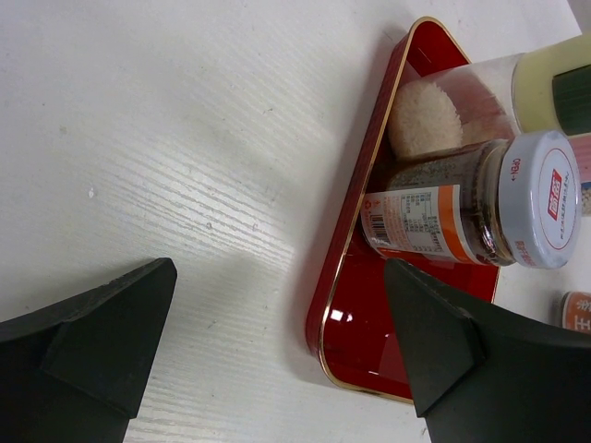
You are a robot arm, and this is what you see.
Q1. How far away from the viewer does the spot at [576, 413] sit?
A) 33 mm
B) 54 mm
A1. B)

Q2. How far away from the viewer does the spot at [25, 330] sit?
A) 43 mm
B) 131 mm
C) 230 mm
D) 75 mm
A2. D)

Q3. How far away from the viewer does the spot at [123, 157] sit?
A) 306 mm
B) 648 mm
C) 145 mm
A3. C)

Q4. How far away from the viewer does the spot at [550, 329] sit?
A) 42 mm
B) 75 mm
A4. B)

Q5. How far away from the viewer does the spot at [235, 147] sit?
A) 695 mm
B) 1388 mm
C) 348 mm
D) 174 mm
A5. D)

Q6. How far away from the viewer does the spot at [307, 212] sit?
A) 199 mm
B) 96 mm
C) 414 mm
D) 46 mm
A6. A)

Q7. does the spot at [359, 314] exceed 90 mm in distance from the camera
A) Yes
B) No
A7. A)

